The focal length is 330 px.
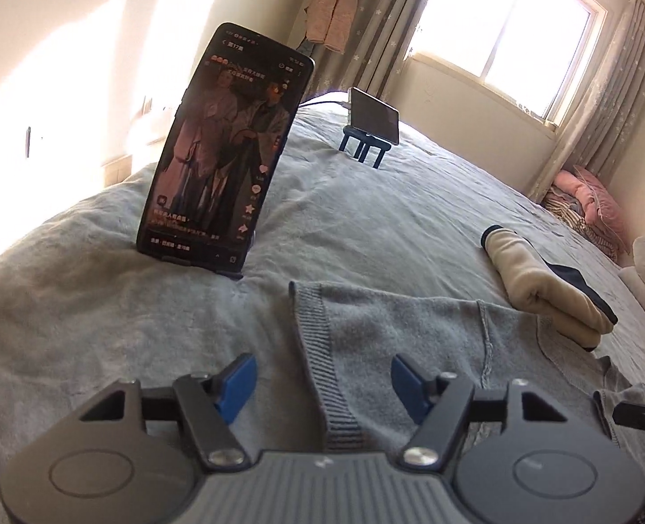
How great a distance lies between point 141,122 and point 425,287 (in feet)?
3.929

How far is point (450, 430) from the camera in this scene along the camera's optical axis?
0.065m

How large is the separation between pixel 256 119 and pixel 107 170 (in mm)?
1050

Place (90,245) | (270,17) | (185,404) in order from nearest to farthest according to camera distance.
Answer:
(185,404) → (90,245) → (270,17)

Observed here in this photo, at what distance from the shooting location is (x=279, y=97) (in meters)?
0.205

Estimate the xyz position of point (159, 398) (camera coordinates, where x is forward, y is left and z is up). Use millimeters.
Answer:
(83, 48, -39)

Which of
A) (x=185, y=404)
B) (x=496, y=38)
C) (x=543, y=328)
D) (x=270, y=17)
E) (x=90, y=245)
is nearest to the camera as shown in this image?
(x=185, y=404)

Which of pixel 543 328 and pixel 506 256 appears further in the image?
pixel 506 256

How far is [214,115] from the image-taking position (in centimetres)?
18.9

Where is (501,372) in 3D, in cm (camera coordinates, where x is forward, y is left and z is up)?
(23.1, -14.6, -8.8)

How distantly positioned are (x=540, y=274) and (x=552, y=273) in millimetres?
27

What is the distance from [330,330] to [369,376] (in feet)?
0.117

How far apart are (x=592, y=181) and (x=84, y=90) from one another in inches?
108.72

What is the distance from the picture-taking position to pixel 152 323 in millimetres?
149

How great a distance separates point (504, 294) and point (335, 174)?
0.259 metres

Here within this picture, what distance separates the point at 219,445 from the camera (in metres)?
0.060

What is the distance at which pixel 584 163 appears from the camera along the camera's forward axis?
190.2 centimetres

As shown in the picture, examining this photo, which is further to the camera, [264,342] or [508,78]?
[508,78]

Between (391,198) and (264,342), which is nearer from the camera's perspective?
(264,342)

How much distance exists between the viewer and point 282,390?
15.2 centimetres

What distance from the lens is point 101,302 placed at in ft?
0.471

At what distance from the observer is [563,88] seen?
184.1 cm

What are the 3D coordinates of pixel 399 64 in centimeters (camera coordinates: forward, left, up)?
(189.1, -50.5, 132.2)
